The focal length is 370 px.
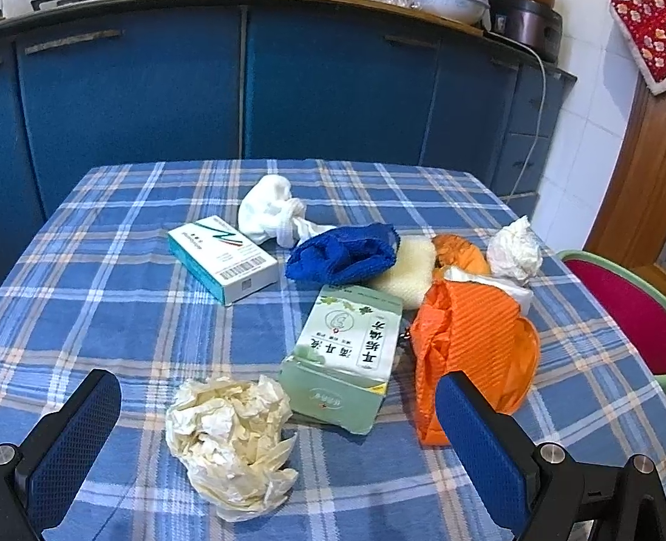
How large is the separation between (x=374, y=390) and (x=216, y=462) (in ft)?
0.288

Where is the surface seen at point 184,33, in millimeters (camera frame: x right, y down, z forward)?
(-222, -377, 470)

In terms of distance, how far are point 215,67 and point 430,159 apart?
0.600 m

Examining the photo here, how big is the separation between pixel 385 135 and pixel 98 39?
0.617m

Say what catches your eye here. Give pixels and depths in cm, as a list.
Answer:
- checked table (120, 275): 26.7 cm
- green carton (342, 360): 20.4 cm
- crumpled paper wad (232, 448): 13.8 cm

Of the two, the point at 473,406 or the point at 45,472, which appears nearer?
the point at 45,472

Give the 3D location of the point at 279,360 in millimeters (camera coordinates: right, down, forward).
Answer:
(-32, 56, 227)

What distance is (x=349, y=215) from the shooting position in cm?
38.7

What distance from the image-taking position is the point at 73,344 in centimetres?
20.4

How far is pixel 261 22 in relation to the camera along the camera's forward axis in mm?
524

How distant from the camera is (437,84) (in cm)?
79.5

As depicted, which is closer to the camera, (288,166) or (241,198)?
(241,198)

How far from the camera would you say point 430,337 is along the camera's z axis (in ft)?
0.643

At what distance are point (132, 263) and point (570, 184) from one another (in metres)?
1.508

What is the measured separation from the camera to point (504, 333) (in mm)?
195

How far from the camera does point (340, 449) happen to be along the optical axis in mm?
183

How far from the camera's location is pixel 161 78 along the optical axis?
1.624ft

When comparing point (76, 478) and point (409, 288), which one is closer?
point (76, 478)
